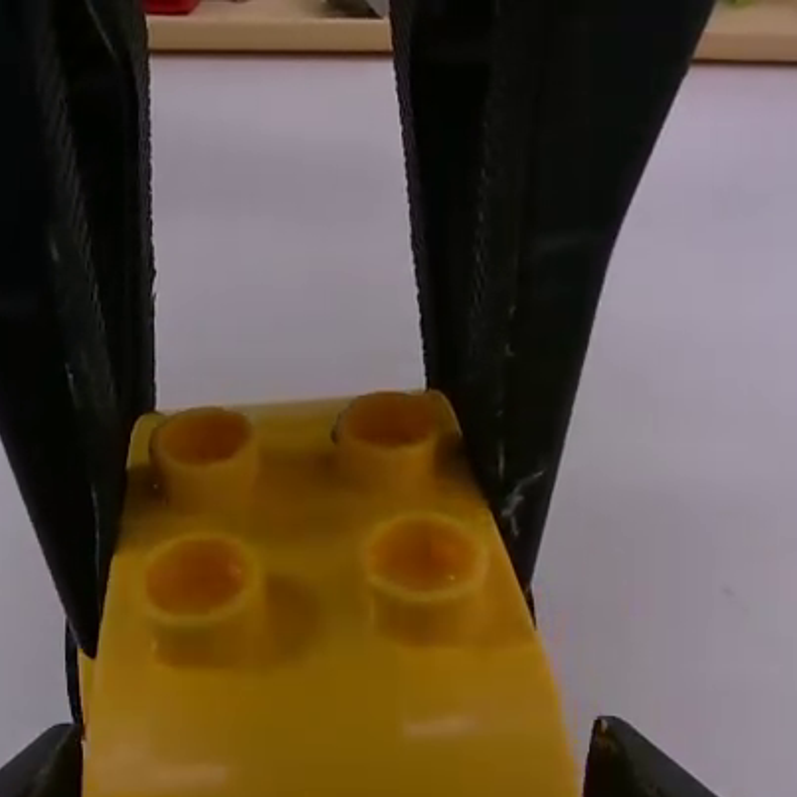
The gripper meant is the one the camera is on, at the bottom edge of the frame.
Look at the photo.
camera depth of the yellow block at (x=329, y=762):
5.4 centimetres.
in-hand camera vertical offset from the gripper axis to the yellow block:
Up 3.2 centimetres.
